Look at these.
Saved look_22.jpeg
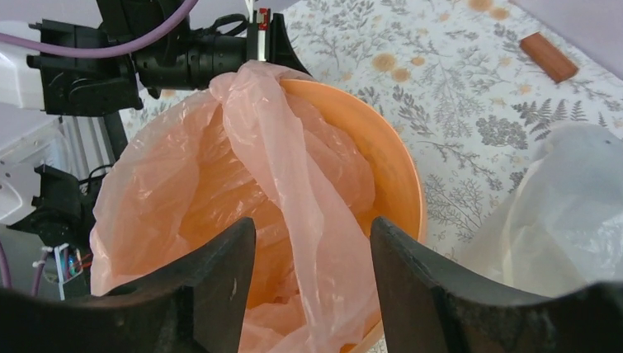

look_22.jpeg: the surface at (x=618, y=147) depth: 345 millimetres.
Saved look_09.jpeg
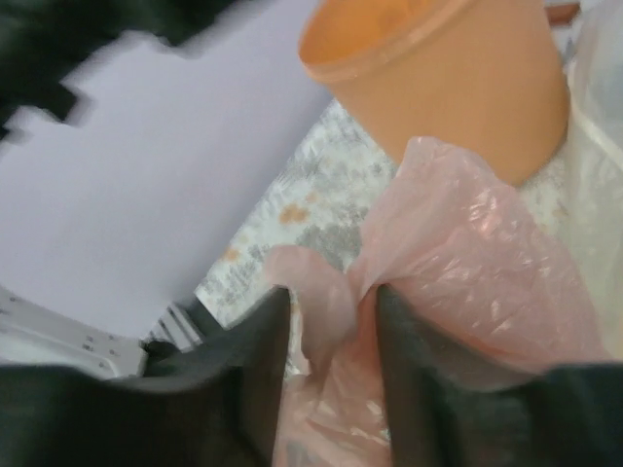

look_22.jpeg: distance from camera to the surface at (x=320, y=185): 215 millimetres.
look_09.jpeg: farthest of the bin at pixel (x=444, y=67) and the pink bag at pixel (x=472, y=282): The bin.
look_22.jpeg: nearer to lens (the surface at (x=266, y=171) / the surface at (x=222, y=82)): The surface at (x=266, y=171).
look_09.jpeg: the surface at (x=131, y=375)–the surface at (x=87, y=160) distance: 412 millimetres.
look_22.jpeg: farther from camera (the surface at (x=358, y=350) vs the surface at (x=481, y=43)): The surface at (x=481, y=43).
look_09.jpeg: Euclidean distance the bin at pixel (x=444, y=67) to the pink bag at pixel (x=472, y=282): 263 millimetres.
